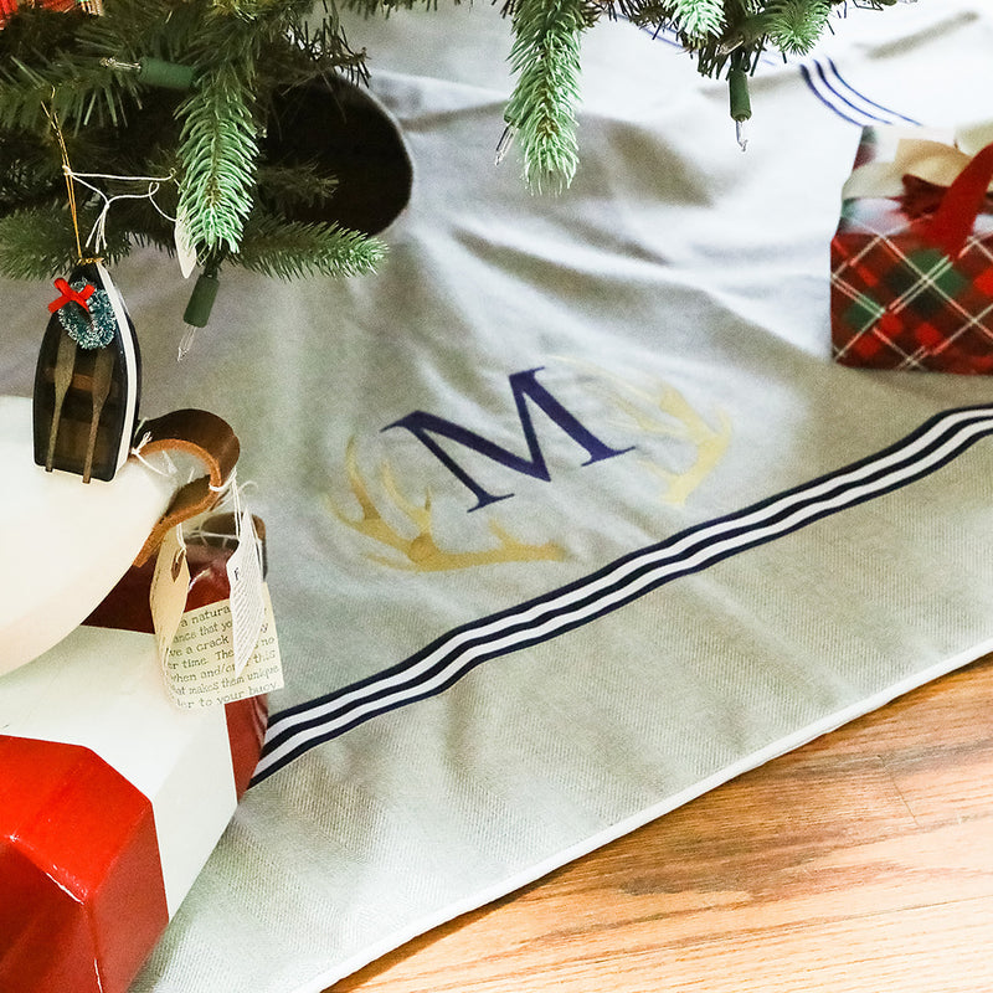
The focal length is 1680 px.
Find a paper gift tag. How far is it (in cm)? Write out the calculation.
Location: (169, 590)
Edge pixels: (160, 663), (176, 526)
Size in pixels = sqrt((176 - 160)^2 + (663 - 526)^2) = 138 px
Actual size ≈ 5.5 cm
Depth = focal length * actual size / size in pixels = 1680 * 5.5 / 138 = 67.0 cm
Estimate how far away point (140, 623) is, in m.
0.689
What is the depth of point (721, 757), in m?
0.756
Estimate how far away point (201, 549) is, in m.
0.706
